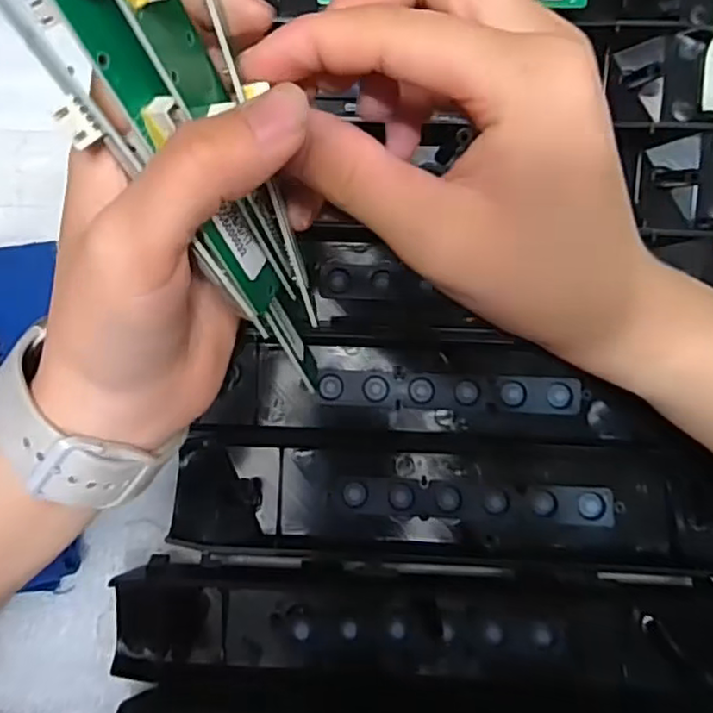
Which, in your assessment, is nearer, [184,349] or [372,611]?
[184,349]

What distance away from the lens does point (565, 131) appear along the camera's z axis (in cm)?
15.2

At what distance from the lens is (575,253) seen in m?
0.17

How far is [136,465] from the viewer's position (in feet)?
0.64

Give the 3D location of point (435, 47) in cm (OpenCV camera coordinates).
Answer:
(1.9, -7.4, 15.3)

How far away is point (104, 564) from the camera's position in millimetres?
318

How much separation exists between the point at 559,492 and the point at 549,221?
0.20m

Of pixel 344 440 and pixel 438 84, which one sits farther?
pixel 344 440

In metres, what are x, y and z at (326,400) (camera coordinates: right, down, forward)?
(-0.016, 0.020, 0.322)

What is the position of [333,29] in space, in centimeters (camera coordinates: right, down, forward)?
(-0.6, -8.2, 15.6)

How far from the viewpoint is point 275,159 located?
14.8 cm

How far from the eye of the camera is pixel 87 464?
18.3 cm

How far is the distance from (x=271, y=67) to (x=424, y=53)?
40 millimetres

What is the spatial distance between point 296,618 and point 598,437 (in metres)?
0.17

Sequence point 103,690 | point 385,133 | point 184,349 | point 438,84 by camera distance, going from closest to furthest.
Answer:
point 438,84, point 184,349, point 385,133, point 103,690

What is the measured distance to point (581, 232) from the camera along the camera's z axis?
0.541 ft

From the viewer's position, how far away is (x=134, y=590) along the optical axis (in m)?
0.31

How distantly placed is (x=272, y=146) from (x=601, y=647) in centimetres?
28.1

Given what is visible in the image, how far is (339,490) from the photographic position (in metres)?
0.32

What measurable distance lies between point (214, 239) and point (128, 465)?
0.07 m

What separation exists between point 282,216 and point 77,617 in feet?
0.76

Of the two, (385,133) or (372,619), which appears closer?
(385,133)

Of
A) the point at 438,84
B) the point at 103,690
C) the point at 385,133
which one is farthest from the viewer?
the point at 103,690
